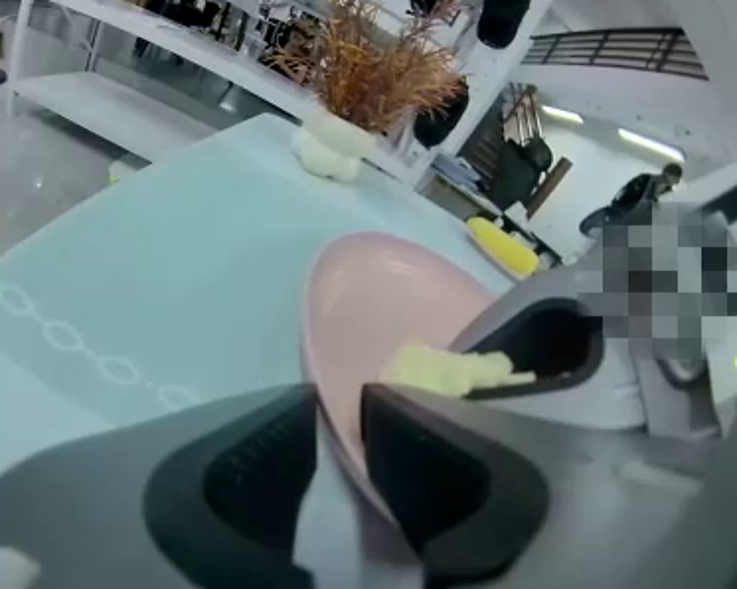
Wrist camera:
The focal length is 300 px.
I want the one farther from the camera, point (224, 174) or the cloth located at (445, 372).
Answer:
In this photo, of point (224, 174) and the cloth located at (445, 372), the more distant one is point (224, 174).
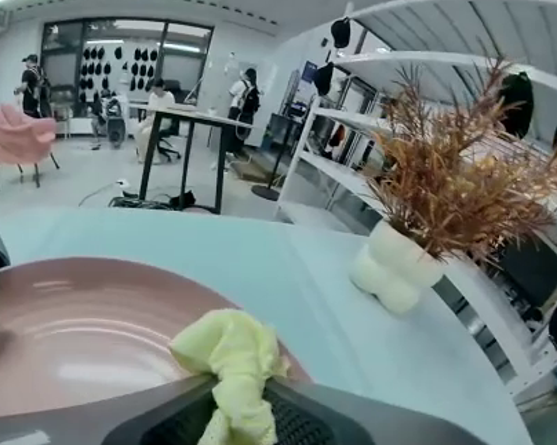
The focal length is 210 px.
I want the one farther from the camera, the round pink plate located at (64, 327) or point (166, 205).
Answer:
In this photo, of the round pink plate located at (64, 327) and point (166, 205), the more distant one is point (166, 205).
